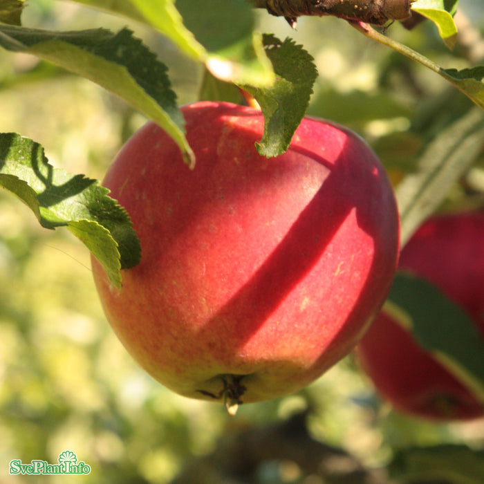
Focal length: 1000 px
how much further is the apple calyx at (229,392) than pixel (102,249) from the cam 0.036 m
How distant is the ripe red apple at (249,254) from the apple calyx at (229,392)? 0.042 m
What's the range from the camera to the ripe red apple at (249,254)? 0.237 m
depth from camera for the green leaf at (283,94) 0.223 m
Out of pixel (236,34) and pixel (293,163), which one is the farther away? Pixel (293,163)
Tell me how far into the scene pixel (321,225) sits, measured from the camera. 0.242 m
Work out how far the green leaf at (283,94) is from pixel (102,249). 0.053 m
